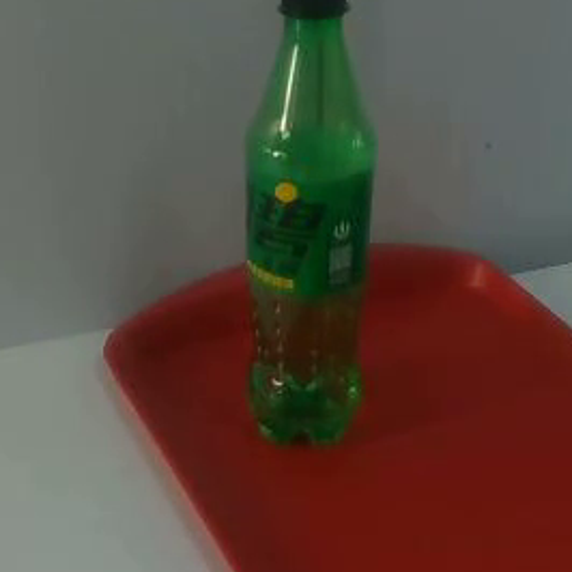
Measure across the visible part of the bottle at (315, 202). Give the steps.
Physical size ≈ 5.5 cm
Edge pixels: (248, 202), (368, 202)
Size in the image = 368 - 248 = 120 px
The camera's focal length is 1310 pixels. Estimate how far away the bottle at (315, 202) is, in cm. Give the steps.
Depth = focal length · physical size / size in the image = 1310 · 5.5 / 120 = 60.0 cm
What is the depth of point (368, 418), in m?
0.71
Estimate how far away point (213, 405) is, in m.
0.72
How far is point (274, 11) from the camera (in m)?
0.68
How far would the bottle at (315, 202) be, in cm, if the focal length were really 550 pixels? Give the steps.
Depth = focal length · physical size / size in the image = 550 · 5.5 / 120 = 25.2 cm
